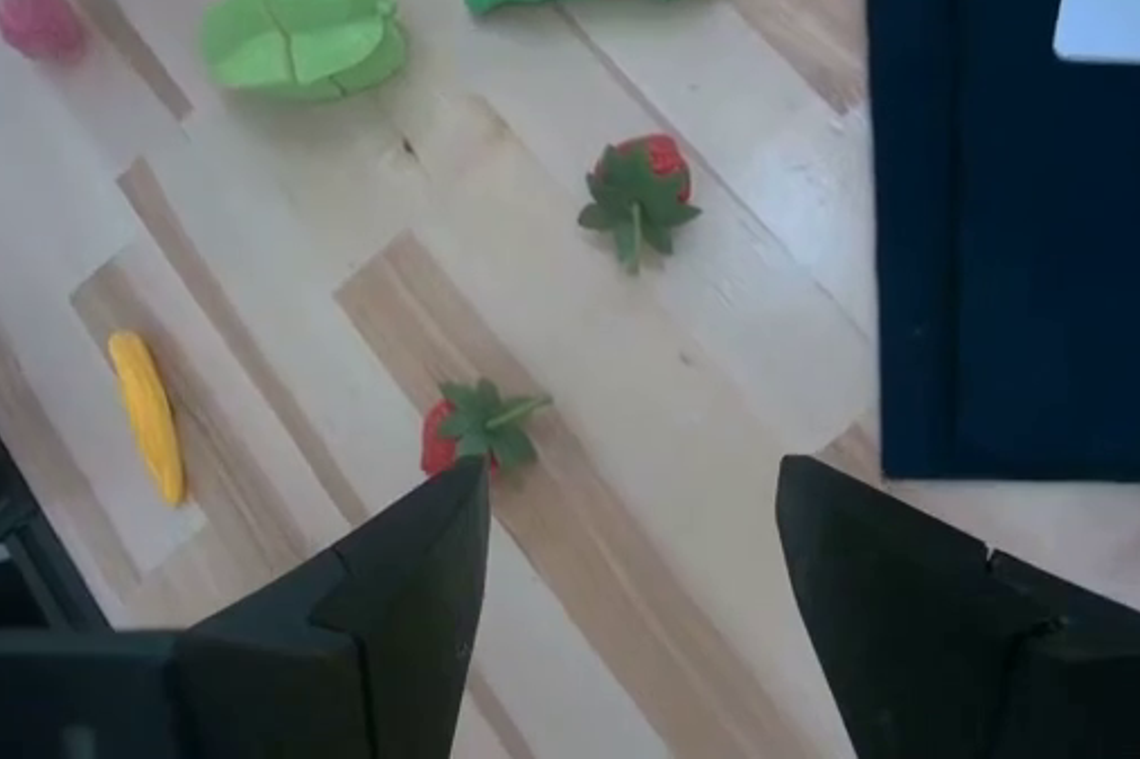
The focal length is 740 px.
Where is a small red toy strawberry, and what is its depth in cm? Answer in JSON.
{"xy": [476, 420], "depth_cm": 22.8}
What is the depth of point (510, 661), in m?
0.246
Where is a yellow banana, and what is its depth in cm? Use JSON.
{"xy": [145, 397], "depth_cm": 26.9}
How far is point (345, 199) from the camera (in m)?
0.276
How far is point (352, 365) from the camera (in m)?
0.268
